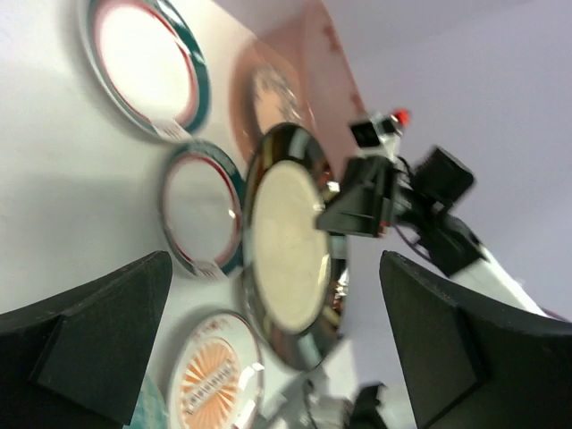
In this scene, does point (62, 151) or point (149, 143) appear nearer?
point (62, 151)

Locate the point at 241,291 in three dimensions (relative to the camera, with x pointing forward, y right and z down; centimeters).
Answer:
(54.9, -7.4, 11.4)

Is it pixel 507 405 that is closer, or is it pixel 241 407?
pixel 507 405

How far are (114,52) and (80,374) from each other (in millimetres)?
399

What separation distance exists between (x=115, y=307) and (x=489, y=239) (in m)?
0.883

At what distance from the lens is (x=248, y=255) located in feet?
1.801

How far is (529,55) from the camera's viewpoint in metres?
0.763

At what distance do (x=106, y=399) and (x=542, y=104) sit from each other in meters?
0.948

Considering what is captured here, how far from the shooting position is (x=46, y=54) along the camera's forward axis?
318mm

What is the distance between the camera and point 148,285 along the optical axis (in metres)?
0.126

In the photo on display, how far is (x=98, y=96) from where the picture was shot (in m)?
0.361

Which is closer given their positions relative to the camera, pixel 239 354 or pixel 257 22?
pixel 239 354

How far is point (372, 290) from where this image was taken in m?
0.933

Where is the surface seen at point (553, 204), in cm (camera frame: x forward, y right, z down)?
(75.8, 58.3, -3.3)

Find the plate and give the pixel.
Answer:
(286,242)

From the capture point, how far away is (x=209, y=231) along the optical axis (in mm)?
493

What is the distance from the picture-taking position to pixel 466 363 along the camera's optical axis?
7.9 centimetres

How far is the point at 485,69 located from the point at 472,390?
920mm
